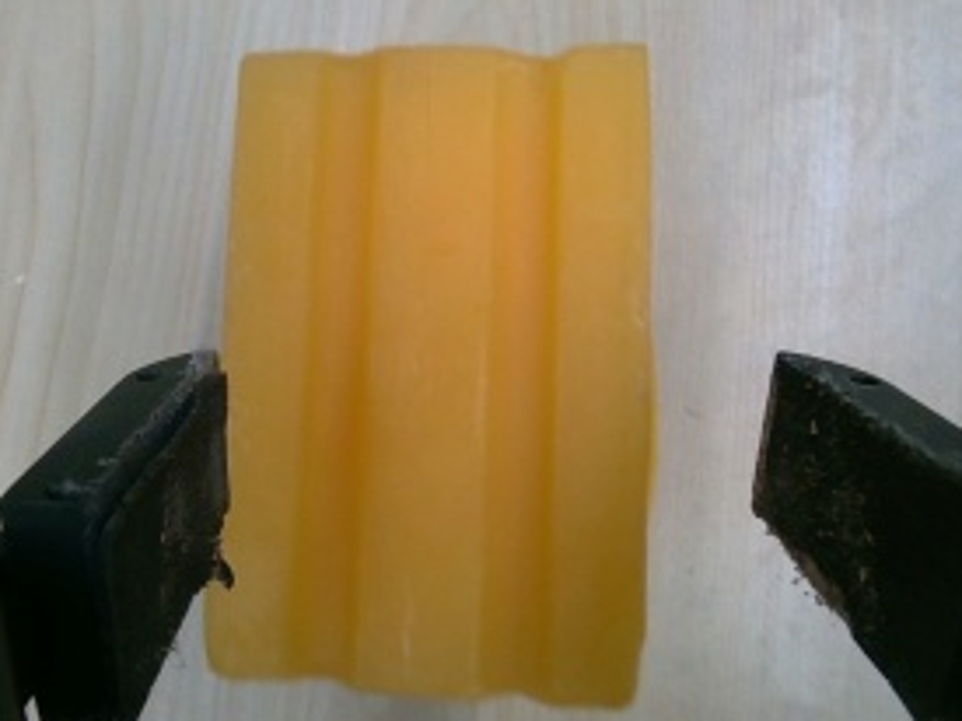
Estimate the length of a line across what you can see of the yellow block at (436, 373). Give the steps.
Real span ~ 10.3 cm
Edge pixels: (421, 696), (452, 49)
Span in pixels = sqrt((452 - 421)**2 + (696 - 49)**2) = 648 px
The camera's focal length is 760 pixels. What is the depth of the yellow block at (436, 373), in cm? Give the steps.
Distance = focal length * real span / span in pixels = 760 * 10.3 / 648 = 12.1 cm
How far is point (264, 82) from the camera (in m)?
0.128
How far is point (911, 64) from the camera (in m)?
0.203
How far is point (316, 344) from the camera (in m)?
0.123
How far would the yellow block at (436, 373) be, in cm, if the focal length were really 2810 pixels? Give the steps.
Distance = focal length * real span / span in pixels = 2810 * 10.3 / 648 = 44.7 cm
